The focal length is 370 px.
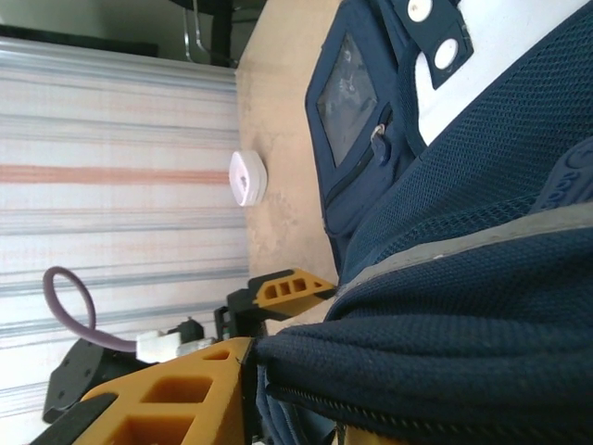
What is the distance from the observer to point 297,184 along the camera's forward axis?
544 mm

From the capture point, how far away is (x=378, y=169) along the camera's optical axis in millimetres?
238

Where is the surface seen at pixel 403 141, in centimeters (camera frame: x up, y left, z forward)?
(4.5, -6.3, 20.9)

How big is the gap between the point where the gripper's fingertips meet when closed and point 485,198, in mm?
101

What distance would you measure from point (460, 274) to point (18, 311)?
828 millimetres

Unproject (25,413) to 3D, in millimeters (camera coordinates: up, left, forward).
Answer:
(-355, 496, 668)

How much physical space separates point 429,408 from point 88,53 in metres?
0.927

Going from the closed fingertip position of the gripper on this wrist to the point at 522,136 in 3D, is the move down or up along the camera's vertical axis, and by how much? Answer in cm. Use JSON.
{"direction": "up", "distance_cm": 6.5}

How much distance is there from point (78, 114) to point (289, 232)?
1.746 feet

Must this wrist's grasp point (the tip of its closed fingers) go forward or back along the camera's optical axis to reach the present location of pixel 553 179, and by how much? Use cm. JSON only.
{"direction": "forward", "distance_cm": 2.7}

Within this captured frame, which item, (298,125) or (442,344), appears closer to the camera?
(442,344)

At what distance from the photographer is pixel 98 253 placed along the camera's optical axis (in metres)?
0.742

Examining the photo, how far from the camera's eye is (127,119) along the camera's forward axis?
31.15 inches

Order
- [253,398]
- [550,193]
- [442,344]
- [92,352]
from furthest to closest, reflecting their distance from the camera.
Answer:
[92,352] → [550,193] → [253,398] → [442,344]

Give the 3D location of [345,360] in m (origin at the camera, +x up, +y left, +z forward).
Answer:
(-0.024, -0.009, 0.063)

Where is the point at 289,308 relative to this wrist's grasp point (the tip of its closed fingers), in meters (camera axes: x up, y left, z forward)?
(-0.037, 0.005, 0.201)

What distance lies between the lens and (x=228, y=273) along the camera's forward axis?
33.17 inches

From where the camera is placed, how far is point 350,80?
0.291 meters

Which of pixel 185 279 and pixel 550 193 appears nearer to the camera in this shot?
pixel 550 193

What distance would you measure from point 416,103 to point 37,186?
77.0cm

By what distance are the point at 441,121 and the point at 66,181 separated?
0.771m

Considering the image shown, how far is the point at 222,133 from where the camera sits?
2.864 feet

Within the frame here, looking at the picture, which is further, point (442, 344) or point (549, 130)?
point (549, 130)

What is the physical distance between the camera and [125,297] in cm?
75.4

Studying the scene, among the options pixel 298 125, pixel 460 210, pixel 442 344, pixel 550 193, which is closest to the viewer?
pixel 442 344

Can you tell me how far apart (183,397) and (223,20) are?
10.236 ft

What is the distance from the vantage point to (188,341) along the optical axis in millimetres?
227
